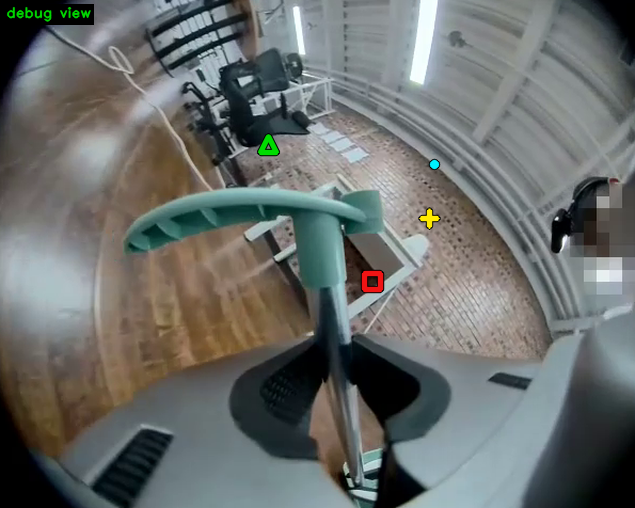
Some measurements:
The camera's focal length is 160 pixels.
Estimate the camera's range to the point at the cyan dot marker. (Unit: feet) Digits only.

5.4

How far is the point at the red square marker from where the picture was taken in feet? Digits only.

4.3

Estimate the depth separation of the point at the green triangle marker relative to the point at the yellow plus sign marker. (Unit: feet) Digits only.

2.1

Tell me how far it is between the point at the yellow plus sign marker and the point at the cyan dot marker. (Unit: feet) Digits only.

3.0

